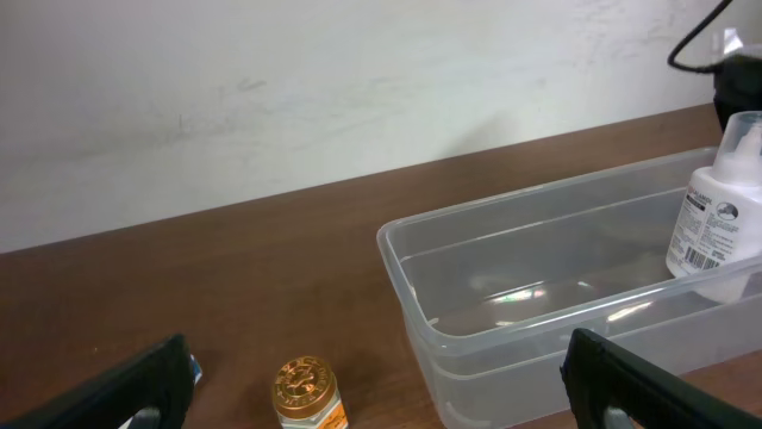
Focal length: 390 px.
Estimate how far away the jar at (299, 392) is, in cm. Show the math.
Actual span ~ 4.0 cm
Edge pixels: (273, 392), (338, 392)
Apparent span = 338 - 273 = 65 px
Distance = focal length * actual span / apparent span = 390 * 4.0 / 65 = 24.0 cm
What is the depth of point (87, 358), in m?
0.36
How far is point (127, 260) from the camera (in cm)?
50.3
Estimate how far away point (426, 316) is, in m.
0.34
